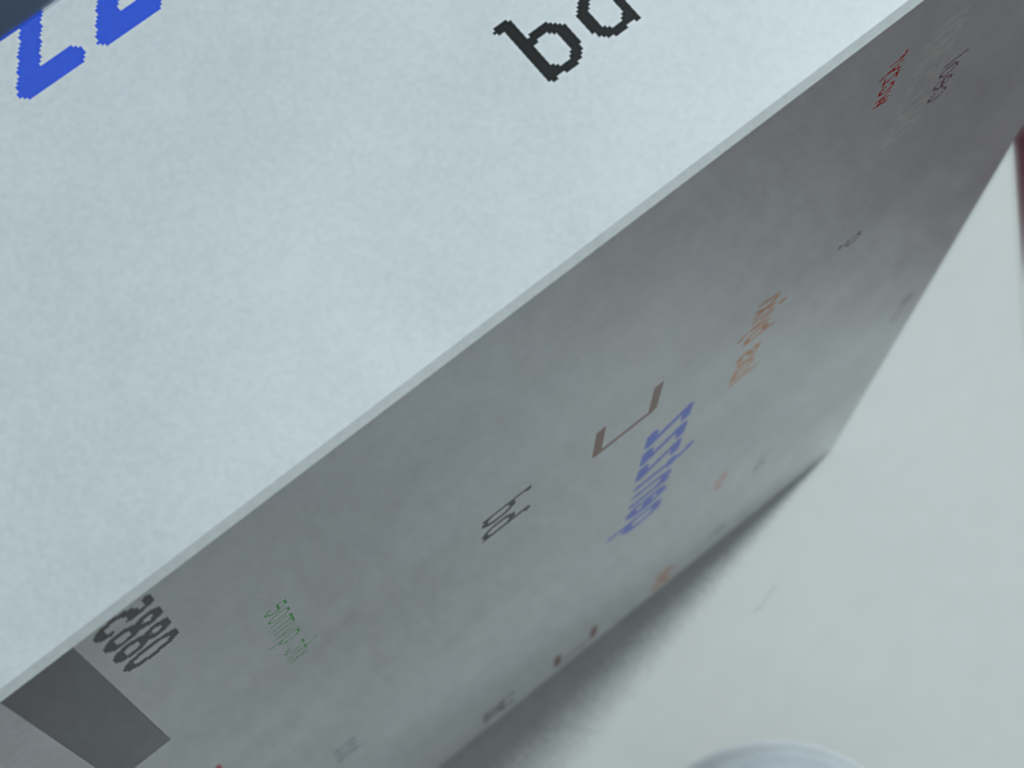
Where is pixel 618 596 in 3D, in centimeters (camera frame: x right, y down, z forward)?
(2.3, 4.5, 43.8)

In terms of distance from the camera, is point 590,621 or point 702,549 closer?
point 590,621

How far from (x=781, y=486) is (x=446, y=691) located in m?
0.128

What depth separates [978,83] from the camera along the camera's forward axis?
0.267m

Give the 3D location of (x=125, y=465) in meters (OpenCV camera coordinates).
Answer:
(-0.037, 0.008, 0.198)

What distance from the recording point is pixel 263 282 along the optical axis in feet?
0.670

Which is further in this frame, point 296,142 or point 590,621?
point 590,621

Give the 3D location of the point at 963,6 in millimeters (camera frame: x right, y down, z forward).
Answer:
(50, -42, 229)

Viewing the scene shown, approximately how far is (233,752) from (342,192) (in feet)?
0.360

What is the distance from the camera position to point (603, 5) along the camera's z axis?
214 mm

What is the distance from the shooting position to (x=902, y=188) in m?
0.289

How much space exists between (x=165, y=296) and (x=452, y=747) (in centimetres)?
26.5

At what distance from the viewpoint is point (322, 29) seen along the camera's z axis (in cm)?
21.3

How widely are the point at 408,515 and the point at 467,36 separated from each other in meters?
0.061

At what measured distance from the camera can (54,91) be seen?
0.210 meters

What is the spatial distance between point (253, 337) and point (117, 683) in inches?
1.62

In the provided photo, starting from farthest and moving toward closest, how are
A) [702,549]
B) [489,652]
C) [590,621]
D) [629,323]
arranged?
[702,549]
[590,621]
[489,652]
[629,323]

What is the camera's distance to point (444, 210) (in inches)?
8.14

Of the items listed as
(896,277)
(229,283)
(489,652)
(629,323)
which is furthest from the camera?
(489,652)

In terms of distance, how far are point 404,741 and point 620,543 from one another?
5.8 centimetres

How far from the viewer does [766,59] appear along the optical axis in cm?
21.2

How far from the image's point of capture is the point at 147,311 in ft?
0.667
